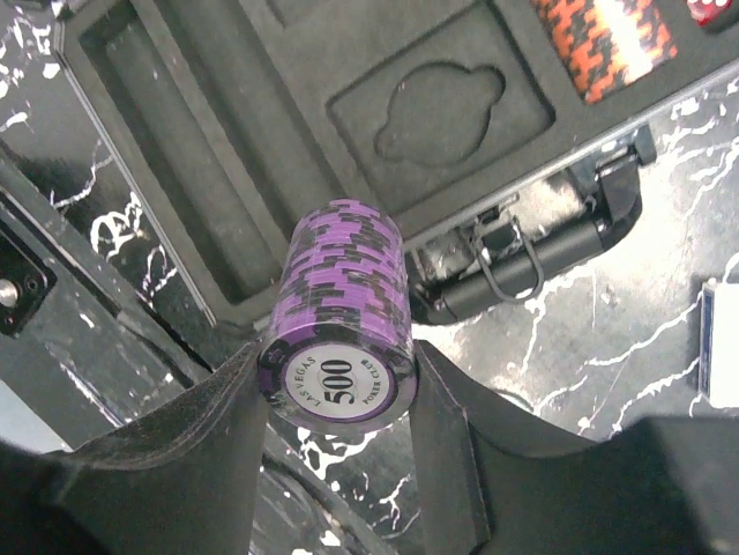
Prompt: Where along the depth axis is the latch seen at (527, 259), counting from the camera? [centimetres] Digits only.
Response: 27.5

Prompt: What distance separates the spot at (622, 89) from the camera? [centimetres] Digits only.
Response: 22.4

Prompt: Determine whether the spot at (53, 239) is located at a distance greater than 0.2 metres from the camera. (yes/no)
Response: yes

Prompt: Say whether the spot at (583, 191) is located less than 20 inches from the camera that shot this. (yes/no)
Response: yes

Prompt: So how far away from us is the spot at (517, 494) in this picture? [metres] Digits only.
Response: 0.056

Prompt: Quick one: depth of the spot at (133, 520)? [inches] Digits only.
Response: 2.1

